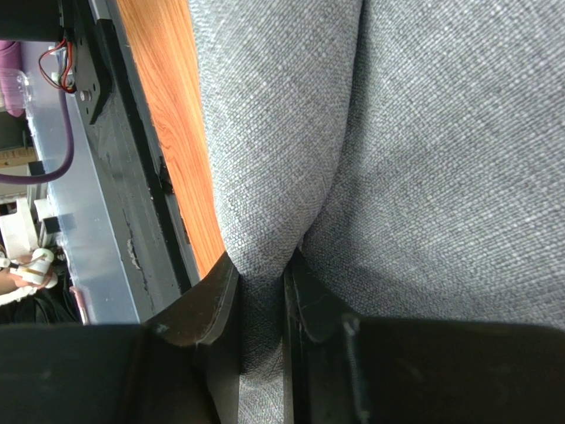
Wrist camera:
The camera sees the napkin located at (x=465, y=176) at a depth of 9.4 centimeters.
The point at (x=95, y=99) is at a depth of 29.6 centimeters.
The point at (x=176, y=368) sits 4.7 centimeters from the camera.
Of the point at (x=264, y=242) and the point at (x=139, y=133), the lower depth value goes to the point at (x=264, y=242).
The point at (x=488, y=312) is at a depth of 9.5 centimeters.
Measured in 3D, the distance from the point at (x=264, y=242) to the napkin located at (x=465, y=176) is 5.7 centimeters.
